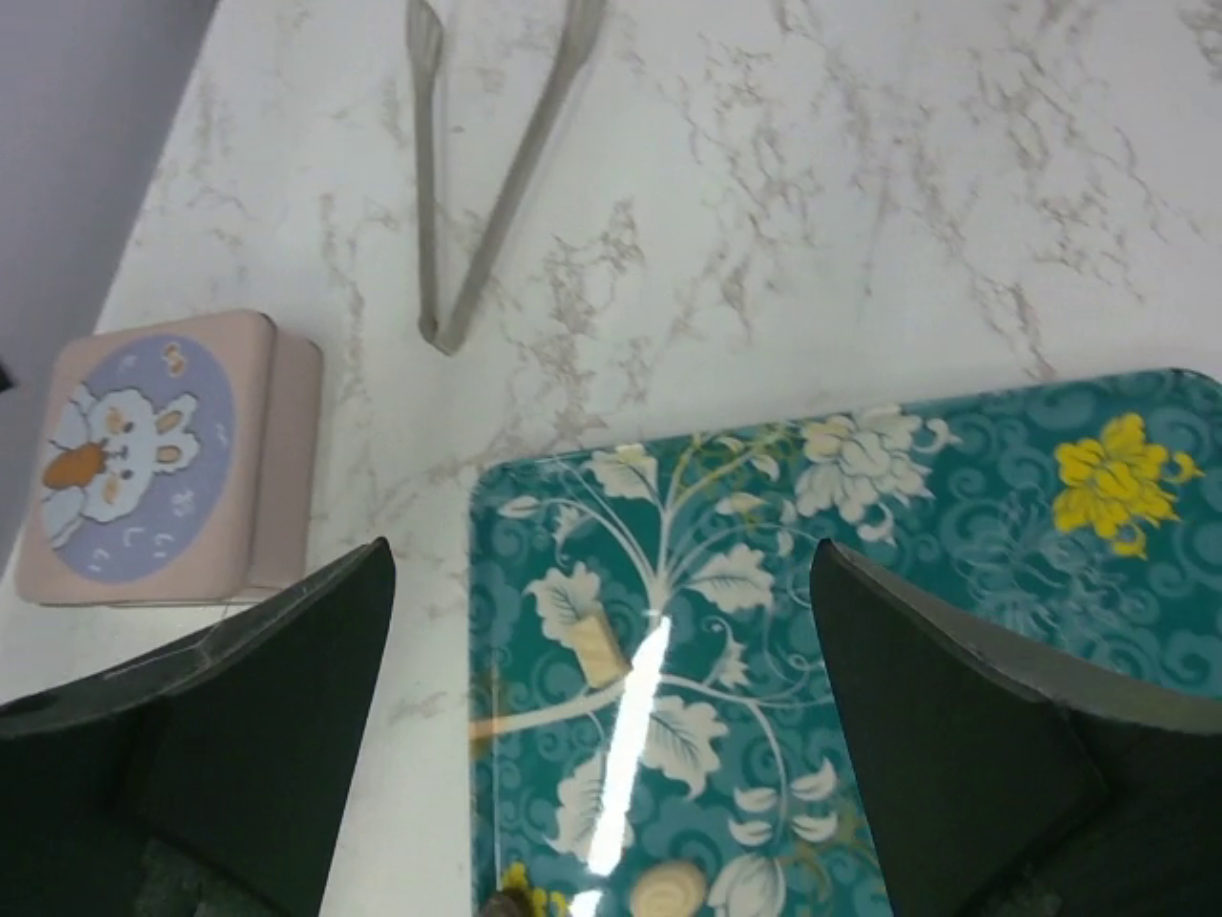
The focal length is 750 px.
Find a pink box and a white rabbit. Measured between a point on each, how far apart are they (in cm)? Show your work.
Pink box: at (180, 430), depth ≈ 46.1 cm
White rabbit: at (111, 440), depth ≈ 47.9 cm
Offset in the image plane ≈ 5.6 cm
Depth offset = 47.9 − 46.1 = 1.8 cm
Distance = √(offset in the image plane² + depth offset²) = √(5.6² + 1.8²) = 5.9 cm
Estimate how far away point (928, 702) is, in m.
0.10
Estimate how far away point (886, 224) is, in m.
0.41
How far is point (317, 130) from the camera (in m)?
0.57
